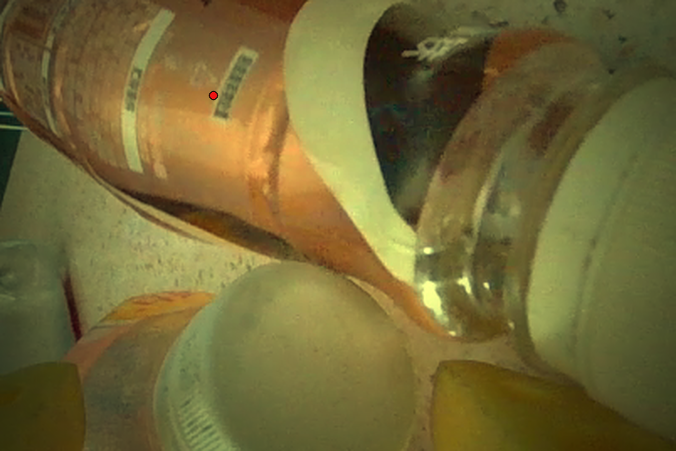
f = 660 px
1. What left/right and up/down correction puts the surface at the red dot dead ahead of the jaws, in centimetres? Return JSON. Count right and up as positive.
{"right_cm": -0.6, "up_cm": 3.8}
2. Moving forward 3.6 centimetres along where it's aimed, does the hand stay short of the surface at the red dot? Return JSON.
{"estimate": false}
